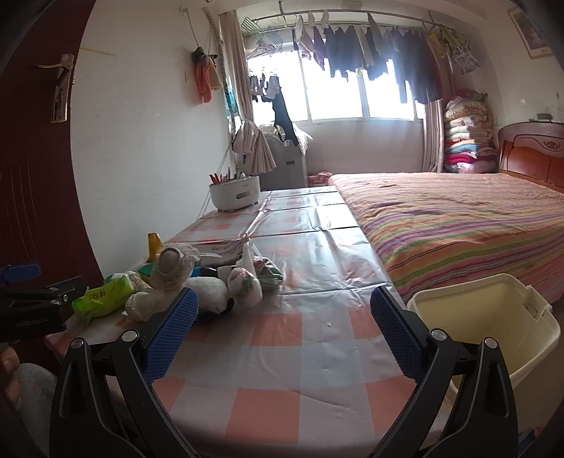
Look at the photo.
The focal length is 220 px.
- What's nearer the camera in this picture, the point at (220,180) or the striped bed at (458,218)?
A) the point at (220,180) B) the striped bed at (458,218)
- B
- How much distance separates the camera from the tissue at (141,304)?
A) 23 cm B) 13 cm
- A
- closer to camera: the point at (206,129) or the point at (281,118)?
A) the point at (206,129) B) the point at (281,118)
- A
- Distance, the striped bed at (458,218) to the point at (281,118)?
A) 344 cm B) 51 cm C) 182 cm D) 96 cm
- C
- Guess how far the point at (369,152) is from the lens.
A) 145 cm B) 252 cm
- B
